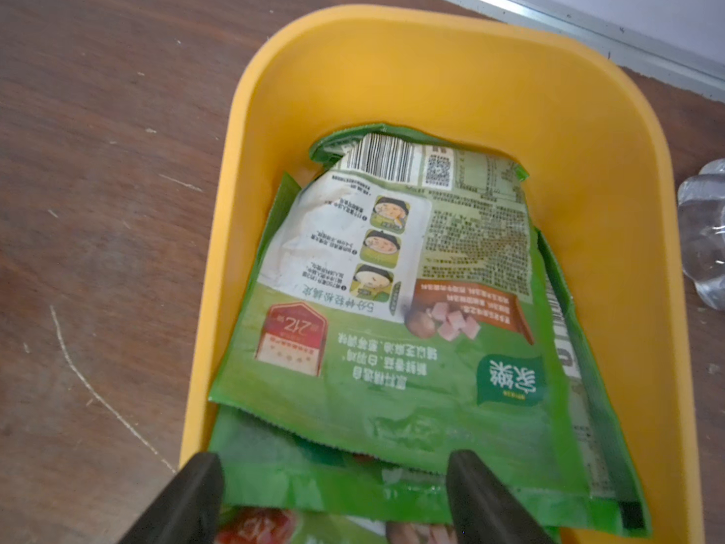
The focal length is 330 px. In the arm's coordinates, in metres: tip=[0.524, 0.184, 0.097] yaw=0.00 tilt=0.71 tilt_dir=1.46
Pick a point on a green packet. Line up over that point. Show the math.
Green packet: pixel (392, 352)
Where the gripper would land: (319, 455)
Gap right in the picture ≈ 0.028 m
Gap up in the picture ≈ 0.029 m
Picture right, in the arm's axes = (cos(yaw), sin(yaw)) = (cos(0.00), sin(0.00)) = (1.000, 0.000)
Picture up, in the arm's axes = (-sin(yaw), cos(yaw)) = (0.000, 1.000)
Move = gap right × picture right + gap up × picture up = 0.028 × (1.000, 0.000) + 0.029 × (0.000, 1.000) = (0.028, 0.029) m
Target = tip + move = (0.524, 0.184) + (0.028, 0.029) = (0.552, 0.213) m
Length of the move = √(0.028² + 0.029²) = 0.040 m
Lined up already (within 0.02 m)? 0.040 ≥ 0.02, so no
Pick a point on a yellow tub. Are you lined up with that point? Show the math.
Yellow tub: pixel (513, 90)
Where the gripper would land: (319, 455)
Gap right in the picture ≈ 0.082 m
Gap up in the picture ≈ 0.131 m
Picture right, in the arm's axes = (cos(yaw), sin(yaw)) = (cos(0.00), sin(0.00)) = (1.000, 0.000)
Picture up, in the arm's axes = (-sin(yaw), cos(yaw)) = (0.000, 1.000)
Move = gap right × picture right + gap up × picture up = 0.082 × (1.000, 0.000) + 0.131 × (0.000, 1.000) = (0.082, 0.131) m
Target = tip + move = (0.524, 0.184) + (0.082, 0.131) = (0.606, 0.315) m
Length of the move = √(0.082² + 0.131²) = 0.155 m
Lined up (within 0.02 m)? 0.155 ≥ 0.02, so no
